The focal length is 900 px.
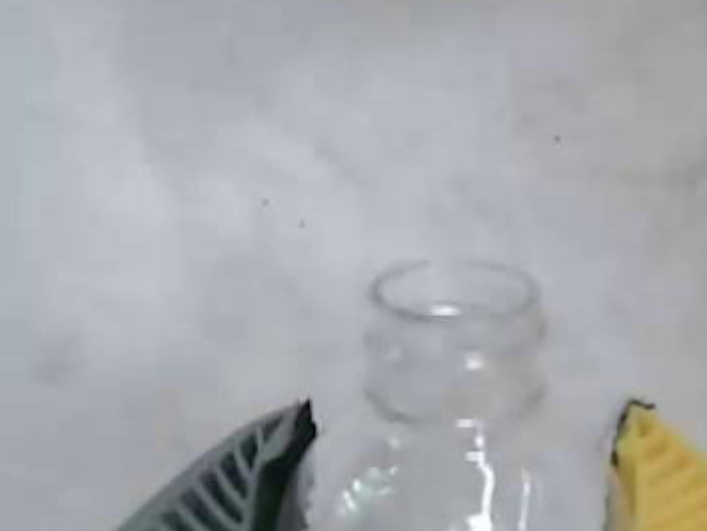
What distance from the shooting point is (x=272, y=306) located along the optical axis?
16.2 centimetres

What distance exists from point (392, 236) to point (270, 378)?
0.109 feet

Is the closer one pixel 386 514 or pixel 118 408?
pixel 386 514

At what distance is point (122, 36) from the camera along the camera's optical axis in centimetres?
16.9

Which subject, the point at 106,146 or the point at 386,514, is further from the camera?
the point at 106,146

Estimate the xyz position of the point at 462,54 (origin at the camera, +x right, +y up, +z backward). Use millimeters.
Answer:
(19, 36, -156)

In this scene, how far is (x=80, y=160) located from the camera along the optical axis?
0.17 meters

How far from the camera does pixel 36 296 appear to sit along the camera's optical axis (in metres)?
0.17

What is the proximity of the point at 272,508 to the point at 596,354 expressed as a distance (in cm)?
6.7

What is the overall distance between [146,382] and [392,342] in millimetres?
47

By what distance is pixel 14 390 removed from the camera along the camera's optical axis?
0.562 ft

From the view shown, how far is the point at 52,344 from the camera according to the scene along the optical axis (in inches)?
6.69

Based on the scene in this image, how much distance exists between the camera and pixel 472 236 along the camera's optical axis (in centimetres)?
15.5

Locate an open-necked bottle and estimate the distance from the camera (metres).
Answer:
[454,332], 0.144 metres

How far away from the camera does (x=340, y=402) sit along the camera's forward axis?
0.520ft

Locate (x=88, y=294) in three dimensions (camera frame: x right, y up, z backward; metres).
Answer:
(-0.048, -0.005, -0.169)
